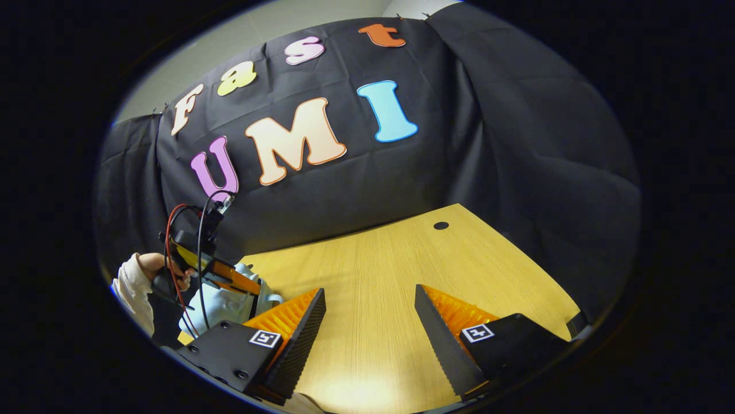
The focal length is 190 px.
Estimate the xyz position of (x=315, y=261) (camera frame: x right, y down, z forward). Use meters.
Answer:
(-0.200, 0.211, 0.660)

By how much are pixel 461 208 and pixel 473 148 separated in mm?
315

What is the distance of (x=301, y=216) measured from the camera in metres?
0.752

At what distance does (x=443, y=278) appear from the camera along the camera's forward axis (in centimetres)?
41.8

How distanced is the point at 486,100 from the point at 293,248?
118.4 cm

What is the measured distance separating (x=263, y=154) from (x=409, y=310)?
0.800m

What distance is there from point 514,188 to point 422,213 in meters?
0.457

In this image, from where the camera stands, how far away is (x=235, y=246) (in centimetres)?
78.7

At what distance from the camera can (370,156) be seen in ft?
2.196

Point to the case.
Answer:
(224,302)

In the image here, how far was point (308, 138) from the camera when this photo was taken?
632 millimetres

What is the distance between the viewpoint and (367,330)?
1.076 ft

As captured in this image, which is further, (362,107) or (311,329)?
(362,107)

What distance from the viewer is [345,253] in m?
0.671

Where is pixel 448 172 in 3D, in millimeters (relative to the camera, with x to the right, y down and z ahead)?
(347, -201, 710)

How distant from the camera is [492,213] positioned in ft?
2.586

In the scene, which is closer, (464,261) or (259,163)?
(464,261)

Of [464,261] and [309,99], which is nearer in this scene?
[464,261]
